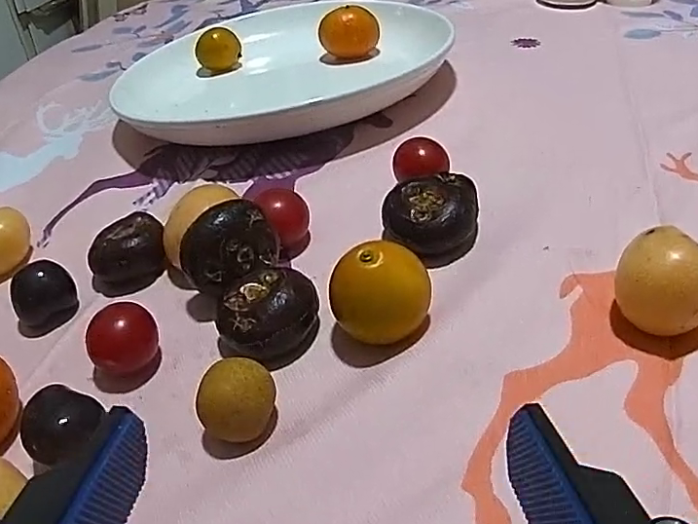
Q: Tell me if the small yellow fruit would slide into a 10 millimetres opening without touching the sides.
A: No
Q: What is the depth value of the small yellow fruit, in millimeters? Roughly is fine. Write numbers in words.
A: One hundred eighty-eight millimetres
